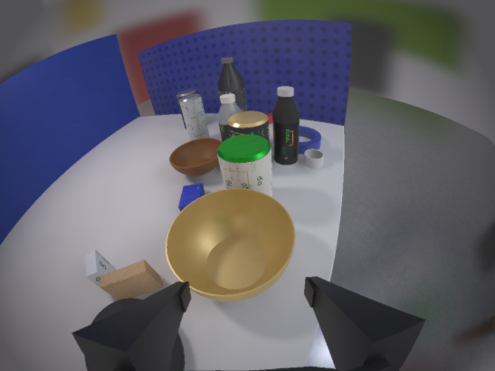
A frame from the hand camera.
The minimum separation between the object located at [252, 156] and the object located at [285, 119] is 0.09m.
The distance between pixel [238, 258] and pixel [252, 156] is 0.13m.
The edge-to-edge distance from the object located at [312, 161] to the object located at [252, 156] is 0.11m.
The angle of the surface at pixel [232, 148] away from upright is 90 deg.
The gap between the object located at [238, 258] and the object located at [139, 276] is 0.04m.
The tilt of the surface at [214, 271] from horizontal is 1 deg.
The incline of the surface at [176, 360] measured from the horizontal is 25 deg.
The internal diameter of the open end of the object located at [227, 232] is 0.14m.
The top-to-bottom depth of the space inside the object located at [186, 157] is 0.04m.
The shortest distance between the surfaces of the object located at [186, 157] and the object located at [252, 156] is 0.06m.
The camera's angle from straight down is 50 deg.
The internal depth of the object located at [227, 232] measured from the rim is 0.07m.
